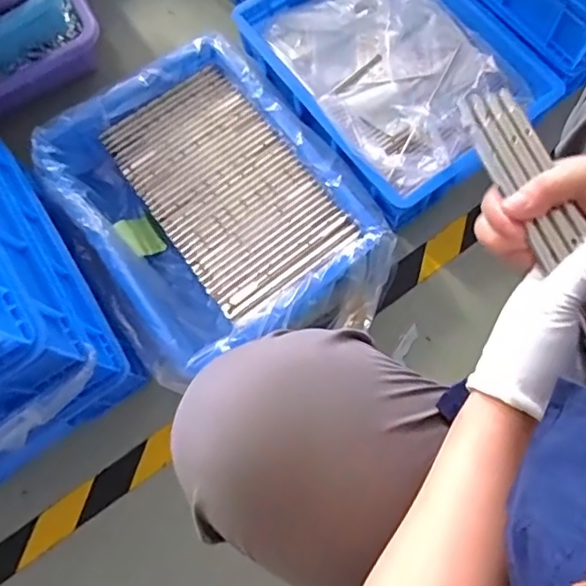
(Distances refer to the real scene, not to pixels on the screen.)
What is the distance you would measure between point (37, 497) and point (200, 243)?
1.294 ft

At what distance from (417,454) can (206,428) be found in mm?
132

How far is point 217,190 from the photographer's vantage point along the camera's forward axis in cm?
76.5

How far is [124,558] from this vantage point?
0.732 metres

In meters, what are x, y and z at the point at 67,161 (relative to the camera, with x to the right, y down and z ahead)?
(-0.312, -0.184, 0.774)

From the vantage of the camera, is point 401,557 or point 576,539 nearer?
point 576,539

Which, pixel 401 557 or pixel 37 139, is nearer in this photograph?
pixel 401 557

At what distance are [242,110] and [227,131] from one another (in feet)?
0.129

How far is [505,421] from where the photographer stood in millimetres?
305

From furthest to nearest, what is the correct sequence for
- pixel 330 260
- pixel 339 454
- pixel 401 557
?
pixel 330 260 → pixel 339 454 → pixel 401 557

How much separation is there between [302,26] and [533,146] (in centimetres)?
60.4

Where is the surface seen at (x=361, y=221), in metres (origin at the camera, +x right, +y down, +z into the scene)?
(0.090, -0.095, 0.717)

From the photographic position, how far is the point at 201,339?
2.377ft

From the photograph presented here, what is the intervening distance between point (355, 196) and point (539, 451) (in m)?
0.525

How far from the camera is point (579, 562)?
0.191 m

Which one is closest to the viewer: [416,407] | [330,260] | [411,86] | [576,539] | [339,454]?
[576,539]

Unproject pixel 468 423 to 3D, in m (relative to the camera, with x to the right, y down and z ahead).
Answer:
(0.099, 0.073, 0.315)

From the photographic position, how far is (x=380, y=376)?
0.390 m

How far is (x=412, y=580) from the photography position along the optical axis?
28.1 centimetres

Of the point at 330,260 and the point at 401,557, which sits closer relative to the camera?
the point at 401,557

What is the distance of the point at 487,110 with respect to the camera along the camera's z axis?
1.140 feet

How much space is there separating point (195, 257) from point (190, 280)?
2.66 inches

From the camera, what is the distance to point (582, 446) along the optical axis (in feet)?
0.720
